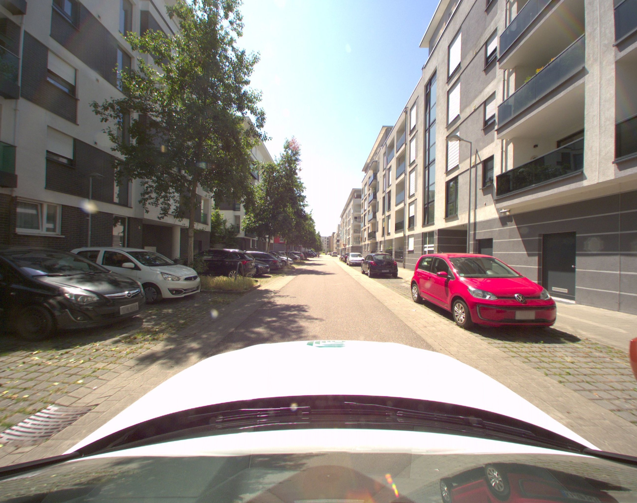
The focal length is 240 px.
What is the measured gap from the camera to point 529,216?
872cm

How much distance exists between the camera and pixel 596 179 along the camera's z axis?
6109 mm

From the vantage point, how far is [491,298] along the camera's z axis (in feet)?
14.3

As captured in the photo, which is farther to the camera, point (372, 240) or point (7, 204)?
point (372, 240)

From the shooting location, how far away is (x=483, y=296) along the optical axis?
4428 mm

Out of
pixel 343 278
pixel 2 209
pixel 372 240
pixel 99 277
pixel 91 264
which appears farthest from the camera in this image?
pixel 372 240

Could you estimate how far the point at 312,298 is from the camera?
7668 millimetres

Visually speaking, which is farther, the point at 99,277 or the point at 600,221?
the point at 600,221

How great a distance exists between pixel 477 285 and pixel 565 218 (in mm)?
5674

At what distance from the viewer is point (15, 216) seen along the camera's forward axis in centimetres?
808

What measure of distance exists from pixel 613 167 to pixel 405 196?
55.1ft

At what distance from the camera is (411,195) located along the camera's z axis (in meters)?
20.8

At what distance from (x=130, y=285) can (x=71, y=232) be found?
8.42 m

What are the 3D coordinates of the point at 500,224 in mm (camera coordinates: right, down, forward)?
(7602, -1091, 10179)

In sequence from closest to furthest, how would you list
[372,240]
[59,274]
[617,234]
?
[59,274]
[617,234]
[372,240]

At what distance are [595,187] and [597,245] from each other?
62.5 inches

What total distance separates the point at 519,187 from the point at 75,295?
1255 centimetres

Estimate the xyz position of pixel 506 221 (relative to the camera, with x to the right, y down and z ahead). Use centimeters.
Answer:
(759, -116, 986)

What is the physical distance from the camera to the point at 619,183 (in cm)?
609

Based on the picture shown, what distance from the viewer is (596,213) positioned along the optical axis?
6.60 metres

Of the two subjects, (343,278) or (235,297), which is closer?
(235,297)

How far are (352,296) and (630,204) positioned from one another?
7.39m

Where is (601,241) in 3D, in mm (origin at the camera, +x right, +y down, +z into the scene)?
(7541, -224, 6458)
